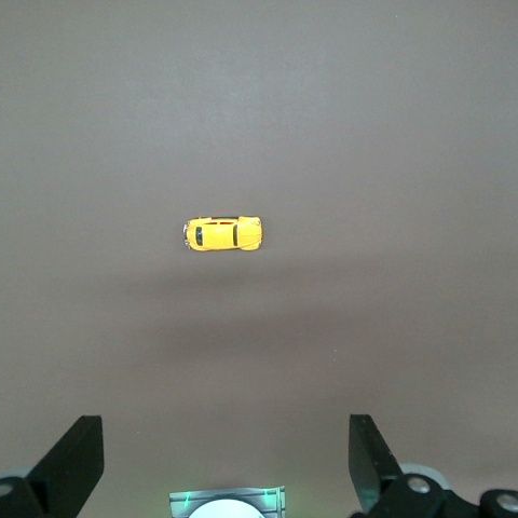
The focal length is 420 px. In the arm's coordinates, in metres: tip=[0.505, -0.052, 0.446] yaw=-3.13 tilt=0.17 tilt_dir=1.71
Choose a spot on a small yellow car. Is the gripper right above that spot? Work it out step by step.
Small yellow car: at (222, 232)
Going straight down, the gripper lands at: (238, 231)
Offset right in the picture ≈ -0.022 m
Offset up in the picture ≈ -0.001 m
Picture right, in the arm's axes = (cos(yaw), sin(yaw)) = (cos(-3.13), sin(-3.13)) = (-1.000, -0.012)
Picture up, in the arm's axes = (-sin(yaw), cos(yaw)) = (0.012, -1.000)
Move = offset right * picture right + offset up * picture up = -0.022 * (-1.000, -0.012) + (-0.001) * (0.012, -1.000) = (0.022, 0.001) m
New position = tip + move = (0.505, -0.052) + (0.022, 0.001) = (0.527, -0.051) m
Distance to move = sqrt(0.022^2 + 0.001^2) = 0.022 m
Lined up (within 0.02 m)? 0.022 >= 0.02, so no
